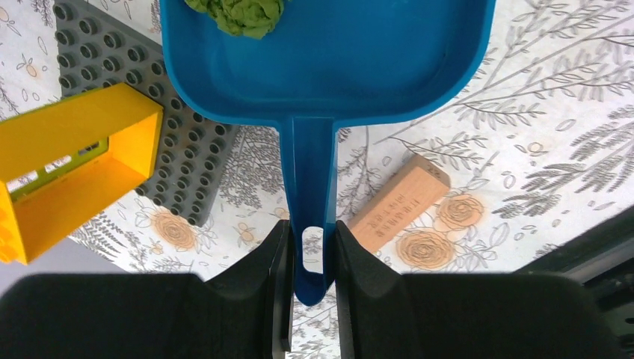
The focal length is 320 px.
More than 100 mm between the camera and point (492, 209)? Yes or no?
yes

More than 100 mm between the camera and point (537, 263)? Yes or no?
yes

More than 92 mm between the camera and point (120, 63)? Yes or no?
yes

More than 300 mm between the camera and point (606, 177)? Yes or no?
no

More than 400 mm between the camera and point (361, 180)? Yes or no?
no

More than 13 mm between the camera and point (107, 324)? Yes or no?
yes

